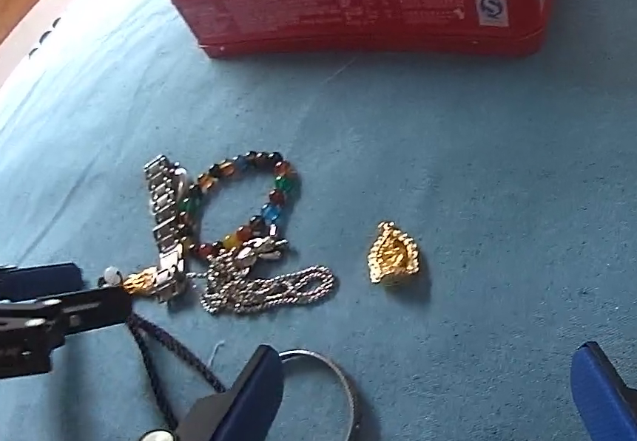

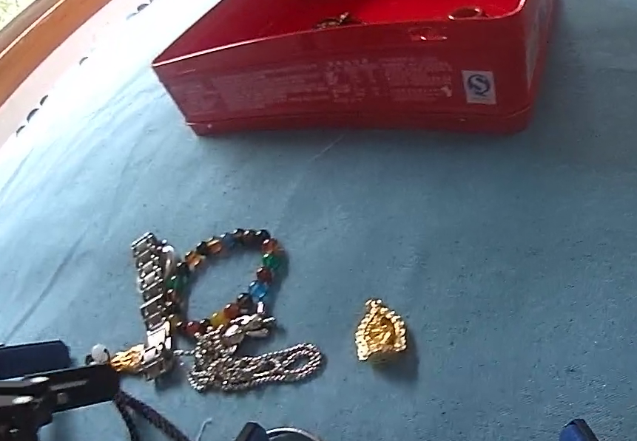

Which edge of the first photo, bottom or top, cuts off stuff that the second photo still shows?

top

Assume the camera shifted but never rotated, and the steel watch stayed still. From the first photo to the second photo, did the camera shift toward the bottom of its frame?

no

